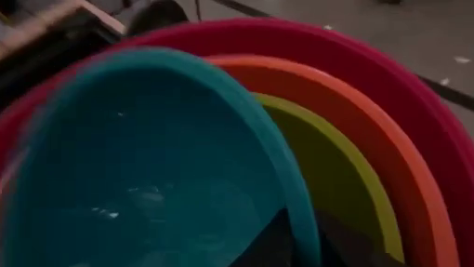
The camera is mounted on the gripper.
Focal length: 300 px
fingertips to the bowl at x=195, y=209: 0.056 metres
